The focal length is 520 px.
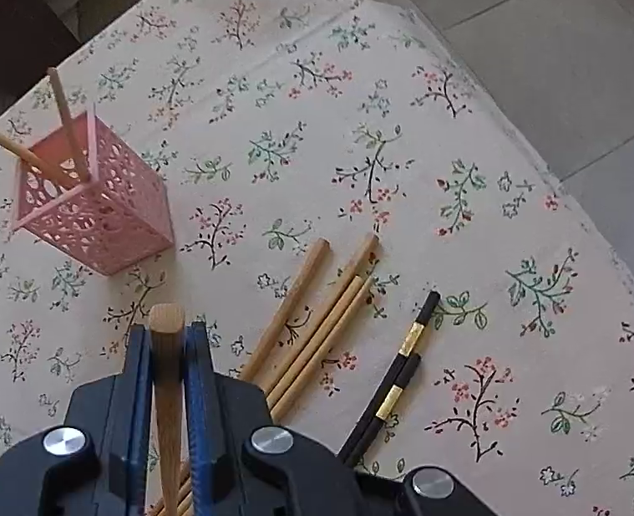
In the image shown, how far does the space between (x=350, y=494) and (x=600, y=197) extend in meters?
0.603

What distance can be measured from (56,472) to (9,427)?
37.5 centimetres

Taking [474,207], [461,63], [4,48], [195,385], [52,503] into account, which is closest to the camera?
[52,503]

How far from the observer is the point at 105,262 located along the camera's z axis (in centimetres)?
37.5

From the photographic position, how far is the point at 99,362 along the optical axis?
359 millimetres

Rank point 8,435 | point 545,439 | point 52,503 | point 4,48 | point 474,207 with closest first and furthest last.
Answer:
1. point 52,503
2. point 545,439
3. point 474,207
4. point 8,435
5. point 4,48

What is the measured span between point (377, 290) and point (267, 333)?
0.242 feet

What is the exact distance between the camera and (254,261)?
35.5cm

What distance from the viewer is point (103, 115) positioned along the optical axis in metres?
0.465

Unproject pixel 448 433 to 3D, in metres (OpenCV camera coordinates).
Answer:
(0.078, 0.097, 0.273)

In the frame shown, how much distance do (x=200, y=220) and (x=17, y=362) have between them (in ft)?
0.665

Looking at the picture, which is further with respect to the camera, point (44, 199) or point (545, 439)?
point (44, 199)

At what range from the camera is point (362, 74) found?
1.275ft

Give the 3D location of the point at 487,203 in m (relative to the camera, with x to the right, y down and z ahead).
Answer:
(0.111, -0.032, 0.318)

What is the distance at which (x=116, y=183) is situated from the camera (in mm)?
325

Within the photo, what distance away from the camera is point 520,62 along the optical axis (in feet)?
2.149

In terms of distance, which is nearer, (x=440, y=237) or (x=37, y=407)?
(x=440, y=237)

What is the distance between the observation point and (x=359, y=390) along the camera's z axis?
29.9cm

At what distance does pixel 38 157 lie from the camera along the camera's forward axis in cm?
33.7

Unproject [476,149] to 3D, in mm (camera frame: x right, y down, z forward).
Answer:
(111, -69, 334)

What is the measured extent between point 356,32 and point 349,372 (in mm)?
276

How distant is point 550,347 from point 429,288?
0.084 m
